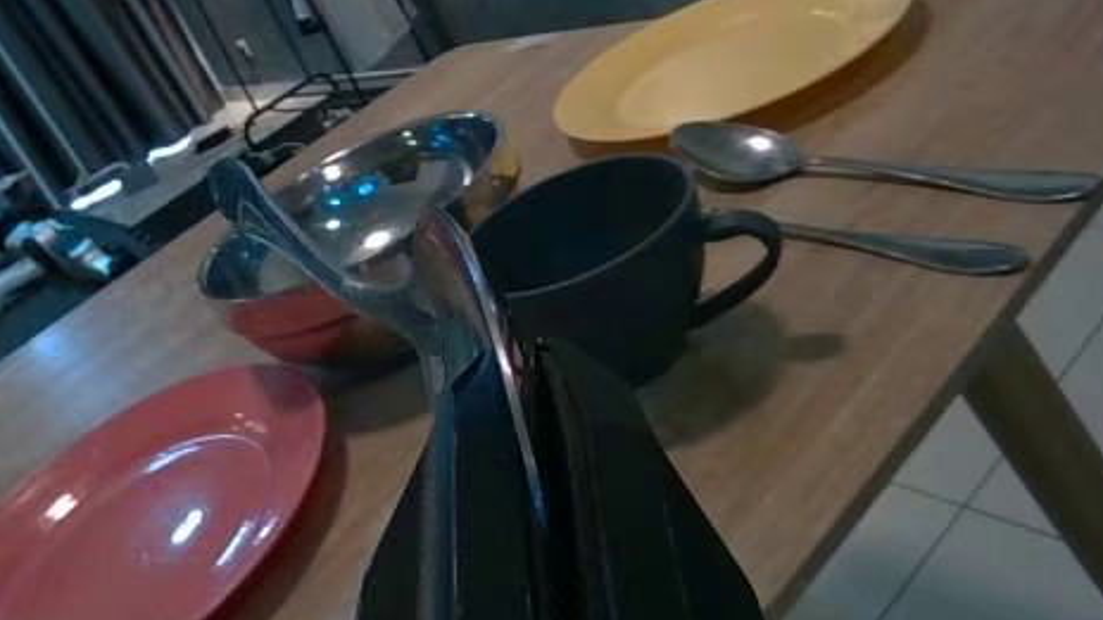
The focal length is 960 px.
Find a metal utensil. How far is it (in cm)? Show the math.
Pixel: (952, 255)
Endpoints: (817, 243), (1030, 262)
Apparent size = sqrt((1030 - 817)**2 + (262 - 243)**2) = 214 px
Actual size ~ 7.8 cm
Distance from the camera = focal length * actual size / apparent size = 960 * 7.8 / 214 = 35.0 cm
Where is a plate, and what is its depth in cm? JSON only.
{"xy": [122, 545], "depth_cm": 42.6}
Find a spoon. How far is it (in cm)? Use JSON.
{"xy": [730, 153], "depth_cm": 46.9}
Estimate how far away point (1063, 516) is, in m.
0.552
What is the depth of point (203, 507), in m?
0.418
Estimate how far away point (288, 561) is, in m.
0.364
